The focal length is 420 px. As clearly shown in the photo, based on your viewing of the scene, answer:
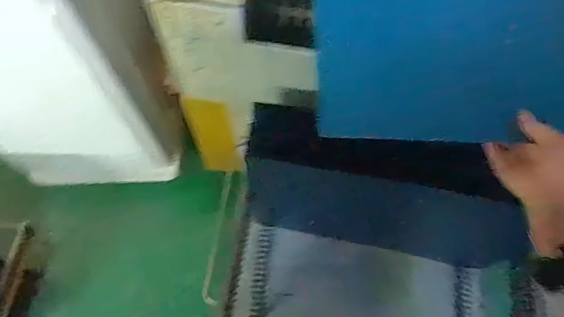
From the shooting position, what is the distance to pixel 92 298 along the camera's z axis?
1876 mm

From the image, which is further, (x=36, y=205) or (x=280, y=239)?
(x=36, y=205)

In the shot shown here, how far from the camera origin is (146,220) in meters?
1.970

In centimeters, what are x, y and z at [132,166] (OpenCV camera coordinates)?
(-64.3, 3.8, 181.6)

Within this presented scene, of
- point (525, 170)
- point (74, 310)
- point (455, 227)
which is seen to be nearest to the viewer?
point (525, 170)

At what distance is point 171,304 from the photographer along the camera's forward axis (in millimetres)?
1932

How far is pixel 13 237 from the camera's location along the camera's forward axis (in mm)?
1427

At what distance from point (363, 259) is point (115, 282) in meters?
1.332

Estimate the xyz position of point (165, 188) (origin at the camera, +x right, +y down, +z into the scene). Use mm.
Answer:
(-551, 148, 1995)

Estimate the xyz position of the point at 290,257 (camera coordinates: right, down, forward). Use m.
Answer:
(0.021, 0.255, 1.063)

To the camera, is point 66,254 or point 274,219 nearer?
point 274,219

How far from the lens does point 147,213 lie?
1988 millimetres

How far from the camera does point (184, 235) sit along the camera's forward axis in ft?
6.460

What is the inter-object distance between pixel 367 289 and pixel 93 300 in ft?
4.510

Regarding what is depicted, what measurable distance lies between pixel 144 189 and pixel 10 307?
75.4 centimetres

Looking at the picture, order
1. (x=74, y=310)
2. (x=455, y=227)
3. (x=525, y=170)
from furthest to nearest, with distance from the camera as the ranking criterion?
1. (x=74, y=310)
2. (x=455, y=227)
3. (x=525, y=170)

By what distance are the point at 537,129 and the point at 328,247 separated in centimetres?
62.8

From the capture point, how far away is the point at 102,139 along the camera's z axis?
6.107 feet

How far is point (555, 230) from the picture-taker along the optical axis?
49.8cm

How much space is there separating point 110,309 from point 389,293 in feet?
4.484

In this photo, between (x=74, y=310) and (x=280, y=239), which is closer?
(x=280, y=239)

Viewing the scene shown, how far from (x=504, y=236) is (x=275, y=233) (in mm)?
513

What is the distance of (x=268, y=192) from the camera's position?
1.058 metres
